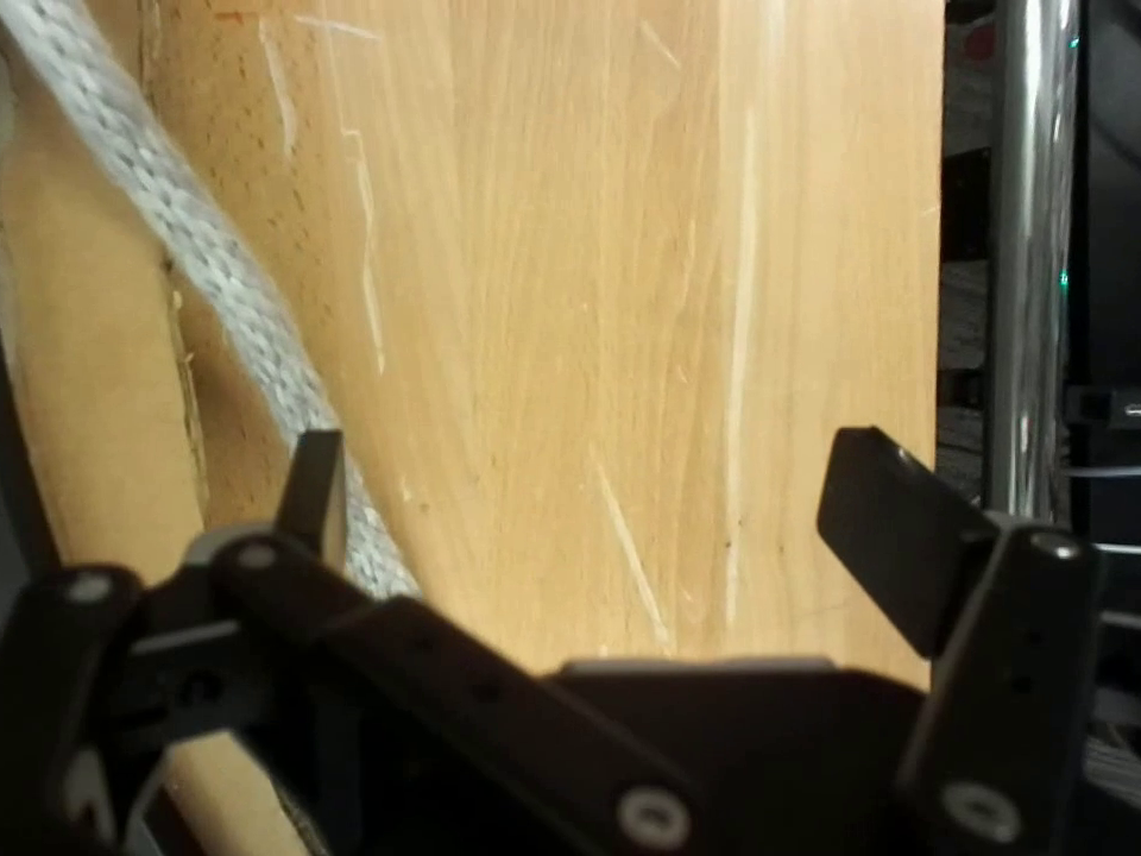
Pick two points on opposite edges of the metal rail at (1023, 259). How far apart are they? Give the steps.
Actual span ≈ 2.7 cm
Edge pixels: (991, 258), (1069, 261)
Apparent span = √((1069 − 991)² + (261 − 258)²) = 78 px
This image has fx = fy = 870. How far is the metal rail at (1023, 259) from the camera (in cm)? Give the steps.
Depth = focal length × actual span / apparent span = 870 × 2.7 / 78 = 30.1 cm
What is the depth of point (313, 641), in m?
0.094
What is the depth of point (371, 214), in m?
0.288
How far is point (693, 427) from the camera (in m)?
0.303
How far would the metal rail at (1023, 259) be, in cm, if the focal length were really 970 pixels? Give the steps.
Depth = focal length × actual span / apparent span = 970 × 2.7 / 78 = 33.6 cm
